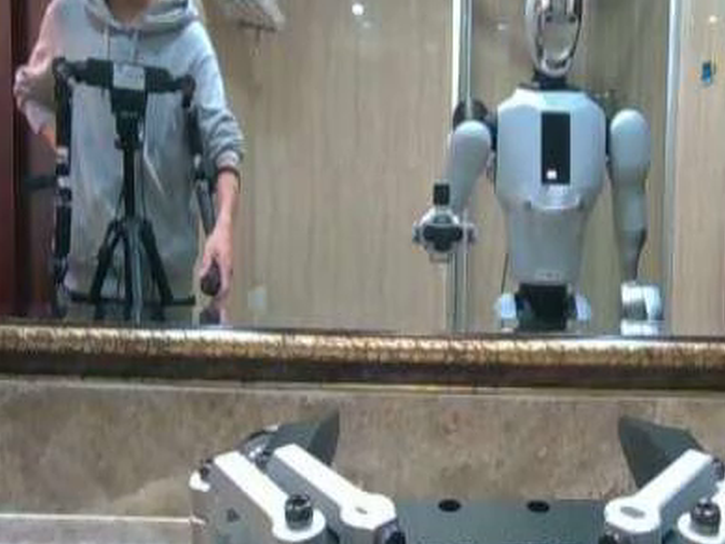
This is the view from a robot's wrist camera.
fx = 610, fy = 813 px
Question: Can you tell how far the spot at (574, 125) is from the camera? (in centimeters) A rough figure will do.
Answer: The spot at (574, 125) sits about 106 centimeters away.

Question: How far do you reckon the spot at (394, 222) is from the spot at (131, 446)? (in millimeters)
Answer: roughly 1818 millimeters

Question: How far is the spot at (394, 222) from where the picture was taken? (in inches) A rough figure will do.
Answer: Approximately 97 inches.

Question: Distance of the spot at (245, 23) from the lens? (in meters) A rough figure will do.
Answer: It's 2.21 meters away.

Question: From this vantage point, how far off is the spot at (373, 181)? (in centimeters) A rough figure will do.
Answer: 247 centimeters.

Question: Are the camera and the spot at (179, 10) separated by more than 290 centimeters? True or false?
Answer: False

